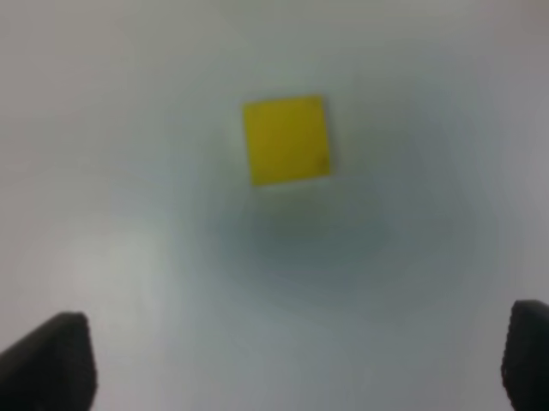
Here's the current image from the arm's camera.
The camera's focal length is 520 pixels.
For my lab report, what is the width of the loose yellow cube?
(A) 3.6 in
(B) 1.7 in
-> B
